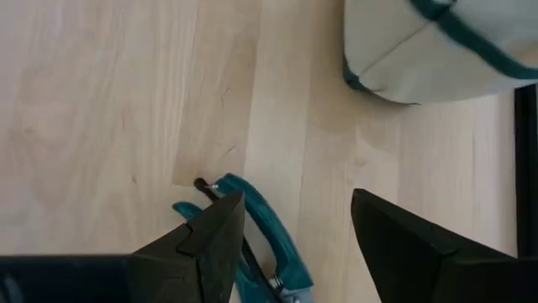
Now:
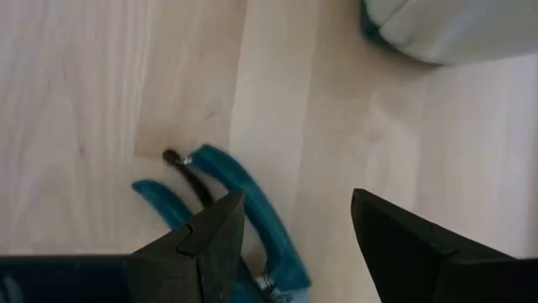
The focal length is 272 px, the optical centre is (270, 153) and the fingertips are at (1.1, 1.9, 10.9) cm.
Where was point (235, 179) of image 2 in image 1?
[251, 200]
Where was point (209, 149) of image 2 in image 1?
[231, 176]
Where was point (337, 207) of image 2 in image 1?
[333, 222]
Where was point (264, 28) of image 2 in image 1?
[269, 78]
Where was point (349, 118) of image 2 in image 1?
[338, 146]
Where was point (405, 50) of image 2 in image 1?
[380, 93]
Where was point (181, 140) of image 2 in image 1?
[207, 170]
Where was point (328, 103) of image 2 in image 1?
[321, 136]
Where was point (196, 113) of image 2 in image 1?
[219, 147]
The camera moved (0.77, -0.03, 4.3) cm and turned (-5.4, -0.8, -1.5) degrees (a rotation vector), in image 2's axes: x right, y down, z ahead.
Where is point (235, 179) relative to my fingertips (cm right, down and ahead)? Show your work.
Same point in image 1: (251, 200)
Lens distortion: small
With the camera's turn undone = (251, 200) rotated by (5.4, 0.8, 1.5) degrees = (254, 173)
Shift in x = 254 − 235 = 19 px
Pixels from centre = 254 − 270 = -16 px
Depth = (focal length × move right − pixels from centre × move ahead) ÷ shift = (272 × 0.77 − (-16) × 4.3) ÷ 19 = (209.44 − (-68.8)) ÷ 19 = 278.24 ÷ 19 = 14.6 cm
Right of the camera = (x − centre x) × depth ÷ focal length = (235 − 270) × 14.6 ÷ 272 = -1.9 cm
Down from the camera = (y − centre y) × depth ÷ focal length = (179 − 153) × 14.6 ÷ 272 = 1.4 cm
Offset = (right, down, depth) − fingertips = (-1.9, 1.4, 14.6) − (1.1, 1.9, 10.9) = (-3.0, -0.5, 3.7) cm
Between the fingers? no
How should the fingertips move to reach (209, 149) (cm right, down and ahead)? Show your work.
Same point in image 1: (231, 176)
Lens distortion: small
With the camera's turn undone = (231, 176) rotated by (5.4, 0.8, 1.5) degrees = (235, 149)
Shift in x = 235 − 209 = 26 px
Pixels from centre = 235 − 270 = -35 px
Depth = (focal length × move right − pixels from centre × move ahead) ÷ shift = (272 × 0.77 − (-35) × 4.3) ÷ 26 = (209.44 − (-150.5)) ÷ 26 = 359.94 ÷ 26 = 13.8 cm
Right of the camera = (x − centre x) × depth ÷ focal length = (209 − 270) × 13.8 ÷ 272 = -3.1 cm
Down from the camera = (y − centre y) × depth ÷ focal length = (149 − 153) × 13.8 ÷ 272 = -0.2 cm
Offset = (right, down, depth) − fingertips = (-3.1, -0.2, 13.8) − (1.1, 1.9, 10.9) = (-4.2, -2.1, 2.9) cm
Between the fingers? no
